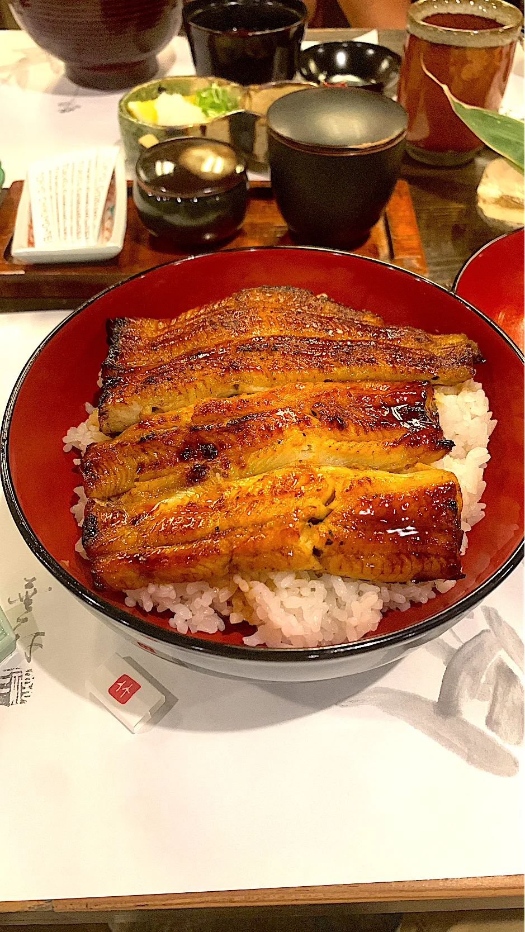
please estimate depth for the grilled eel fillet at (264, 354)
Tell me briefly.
Close to 0.342 m.
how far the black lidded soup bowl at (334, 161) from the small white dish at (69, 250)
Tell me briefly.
About 0.138 m apart.
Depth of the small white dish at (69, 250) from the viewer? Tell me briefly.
Roughly 0.436 m from the viewpoint.
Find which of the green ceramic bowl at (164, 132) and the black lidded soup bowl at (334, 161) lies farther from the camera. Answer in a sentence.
The green ceramic bowl is more distant.
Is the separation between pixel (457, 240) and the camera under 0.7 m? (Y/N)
Y.
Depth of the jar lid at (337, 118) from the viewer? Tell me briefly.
Close to 0.428 m.
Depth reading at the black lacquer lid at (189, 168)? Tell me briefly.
0.451 m from the camera.
